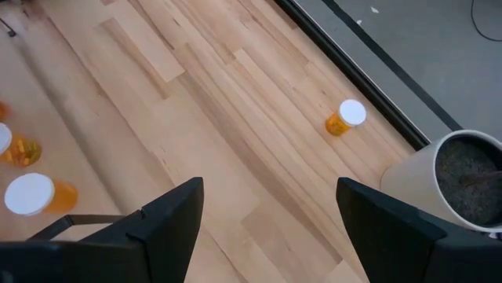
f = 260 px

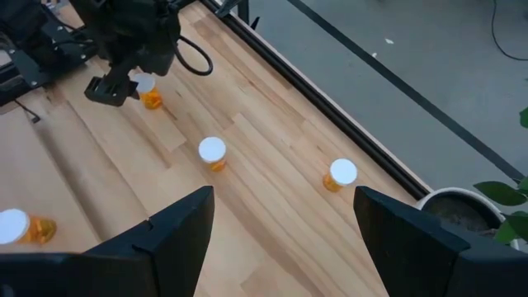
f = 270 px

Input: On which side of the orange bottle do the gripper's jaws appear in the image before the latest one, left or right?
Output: right
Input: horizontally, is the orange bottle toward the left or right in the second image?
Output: left
